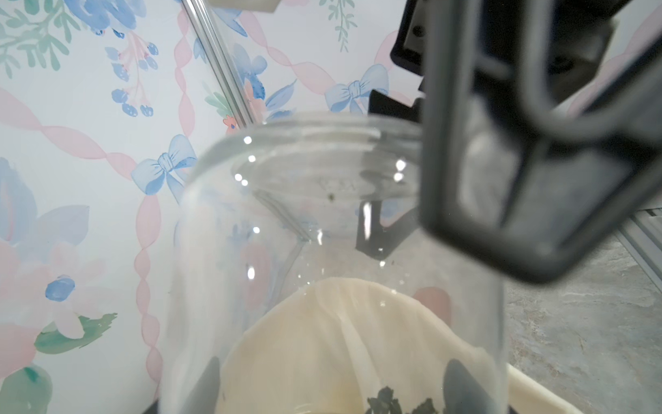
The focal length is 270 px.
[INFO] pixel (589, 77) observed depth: 9.1 centimeters
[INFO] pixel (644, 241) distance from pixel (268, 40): 80.3 centimeters
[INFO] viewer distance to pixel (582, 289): 46.0 centimeters
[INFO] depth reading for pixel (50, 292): 33.2 centimeters
